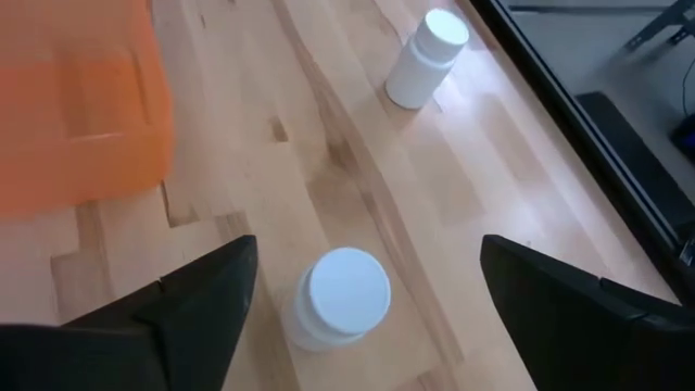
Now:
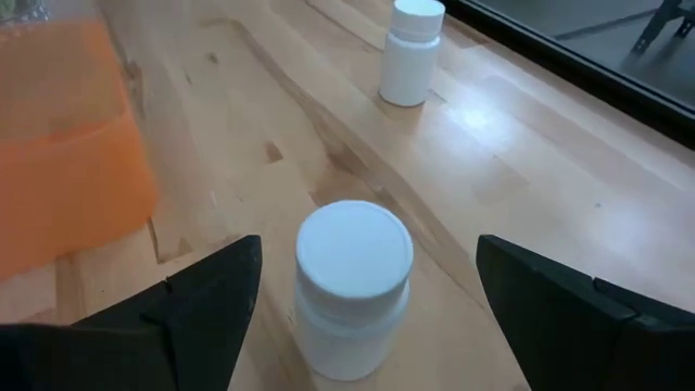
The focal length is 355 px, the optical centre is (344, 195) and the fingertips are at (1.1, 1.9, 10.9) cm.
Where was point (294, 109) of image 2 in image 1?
[303, 84]
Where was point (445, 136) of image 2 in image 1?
[431, 147]
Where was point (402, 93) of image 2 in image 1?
[405, 97]
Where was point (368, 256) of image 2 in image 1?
[359, 300]
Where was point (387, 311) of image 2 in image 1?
[357, 335]
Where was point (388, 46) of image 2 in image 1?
[407, 52]
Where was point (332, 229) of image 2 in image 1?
[338, 274]
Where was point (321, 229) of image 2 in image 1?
[328, 269]
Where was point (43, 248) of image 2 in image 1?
[61, 196]
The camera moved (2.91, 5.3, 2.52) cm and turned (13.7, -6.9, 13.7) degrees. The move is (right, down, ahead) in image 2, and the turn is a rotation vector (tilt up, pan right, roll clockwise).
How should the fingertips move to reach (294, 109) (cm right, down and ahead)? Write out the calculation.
Match in image 1: (303, 84)
Lens distortion: small
With the camera's turn undone = (303, 84) rotated by (-13.7, 6.9, -13.7) degrees = (333, 179)
Shift in y = 179 - 109 = 70 px
Pixels from centre = 179 - 195 = -16 px
Depth = (focal length * move down - pixels from centre * move ahead) / shift = (355 * 5.3 - (-16) * 2.52) / 70 = (1881.5 - (-40.32)) / 70 = 1921.82 / 70 = 27.5 cm
Right of the camera = (x - centre x) * depth / focal length = (294 - 344) * 27.5 / 355 = -3.9 cm
Down from the camera = (y - centre y) * depth / focal length = (109 - 195) * 27.5 / 355 = -6.7 cm
Offset = (right, down, depth) - fingertips = (-3.9, -6.7, 27.5) - (1.1, 1.9, 10.9) = (-5.0, -8.6, 16.6) cm
Would closing now pinch that exact spot? no
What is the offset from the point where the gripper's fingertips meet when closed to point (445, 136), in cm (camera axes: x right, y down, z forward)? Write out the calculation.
Match in image 1: (431, 147)
Lens distortion: small
With the camera's turn undone = (431, 147) rotated by (-13.7, 6.9, -13.7) degrees = (472, 206)
Shift in y = 206 - 136 = 70 px
Pixels from centre = 206 - 195 = 11 px
Depth = (focal length * move down - pixels from centre * move ahead) / shift = (355 * 5.3 - 11 * 2.52) / 70 = (1881.5 - 27.72) / 70 = 1853.78 / 70 = 26.5 cm
Right of the camera = (x - centre x) * depth / focal length = (445 - 344) * 26.5 / 355 = 7.5 cm
Down from the camera = (y - centre y) * depth / focal length = (136 - 195) * 26.5 / 355 = -4.4 cm
Offset = (right, down, depth) - fingertips = (7.5, -4.4, 26.5) - (1.1, 1.9, 10.9) = (6.4, -6.3, 15.6) cm
Would closing now pinch that exact spot? no
